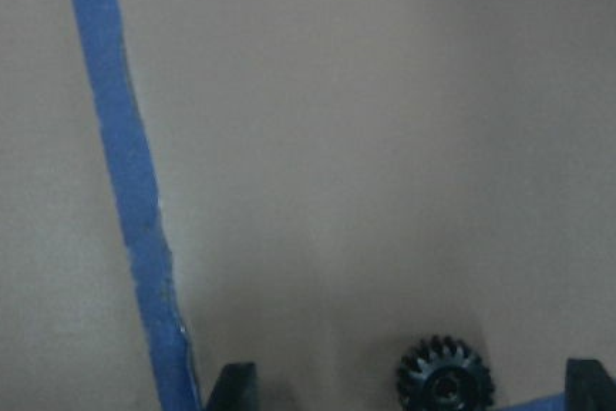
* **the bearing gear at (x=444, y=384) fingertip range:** 0.9 centimetres
